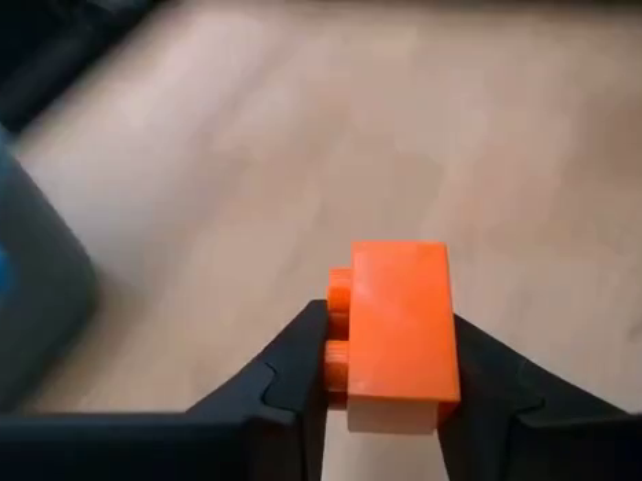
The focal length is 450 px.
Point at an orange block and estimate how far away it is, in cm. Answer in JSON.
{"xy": [400, 337], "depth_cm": 8.1}
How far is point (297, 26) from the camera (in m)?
0.28
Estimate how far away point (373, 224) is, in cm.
18.4
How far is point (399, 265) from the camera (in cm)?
8.9
